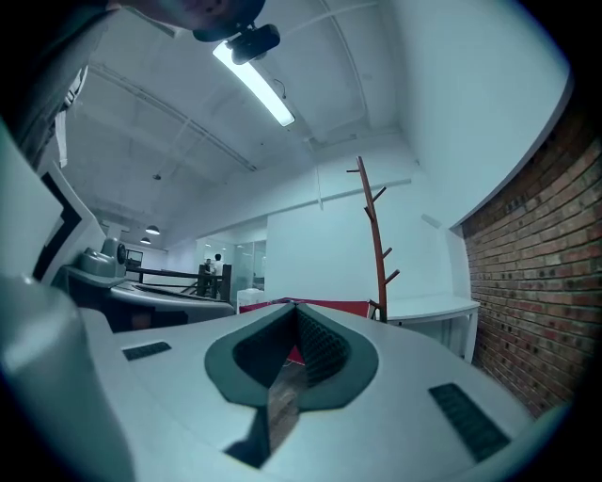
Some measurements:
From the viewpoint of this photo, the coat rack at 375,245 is 0.59 m away.
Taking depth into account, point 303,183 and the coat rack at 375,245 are 1.86 m apart.
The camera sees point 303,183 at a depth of 2.18 m.
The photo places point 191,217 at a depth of 4.17 m.
